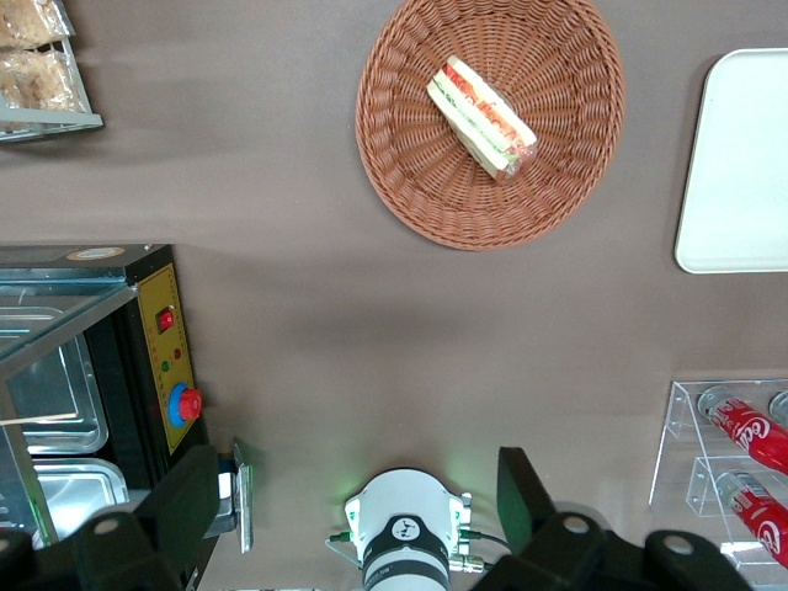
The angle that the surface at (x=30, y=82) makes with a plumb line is 79 deg.
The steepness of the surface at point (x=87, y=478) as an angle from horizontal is 1 deg.
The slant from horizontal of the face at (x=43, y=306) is 73 deg.
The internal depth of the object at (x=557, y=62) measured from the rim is 4 cm.
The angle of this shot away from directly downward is 19 deg.
